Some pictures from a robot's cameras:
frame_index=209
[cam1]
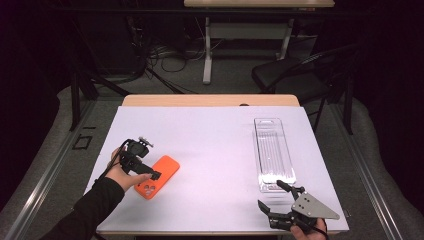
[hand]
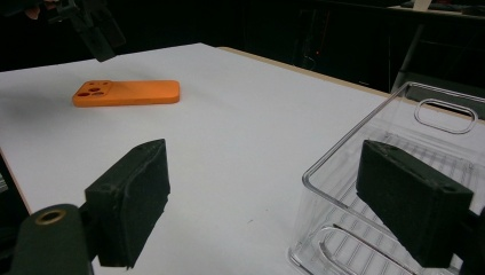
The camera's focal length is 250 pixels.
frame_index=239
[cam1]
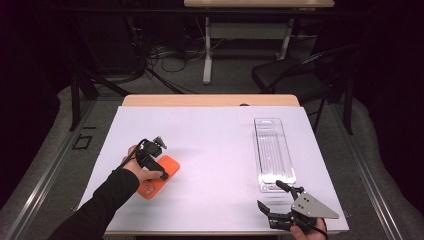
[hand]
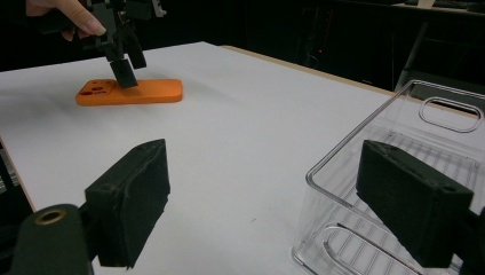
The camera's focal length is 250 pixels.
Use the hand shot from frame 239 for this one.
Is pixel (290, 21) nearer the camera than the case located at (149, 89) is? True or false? false
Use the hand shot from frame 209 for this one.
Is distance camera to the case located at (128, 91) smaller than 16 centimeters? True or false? false
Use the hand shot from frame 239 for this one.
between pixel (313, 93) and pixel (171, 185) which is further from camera pixel (313, 93)
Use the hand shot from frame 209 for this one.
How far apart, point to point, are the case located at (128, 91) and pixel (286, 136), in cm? approximately 25.3 centimeters
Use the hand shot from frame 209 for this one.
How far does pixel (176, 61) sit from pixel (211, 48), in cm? approximately 15.0 centimeters
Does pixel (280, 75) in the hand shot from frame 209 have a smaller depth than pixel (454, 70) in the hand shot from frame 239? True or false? true
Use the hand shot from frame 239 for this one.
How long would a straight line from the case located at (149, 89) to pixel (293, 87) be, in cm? approximately 25.1 centimeters
